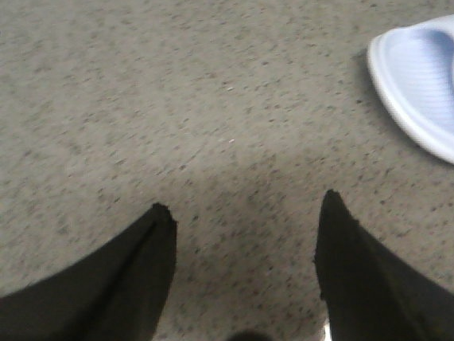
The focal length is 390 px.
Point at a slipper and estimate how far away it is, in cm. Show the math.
Pixel: (439, 70)
Edges: (438, 18), (438, 155)
Span in the image = 155 - 18 = 137 px
Actual span ≈ 8.3 cm
Distance = focal length · actual span / span in the image = 390 · 8.3 / 137 = 23.6 cm
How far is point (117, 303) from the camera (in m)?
0.078
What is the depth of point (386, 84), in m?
0.230
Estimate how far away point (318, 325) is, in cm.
21.4
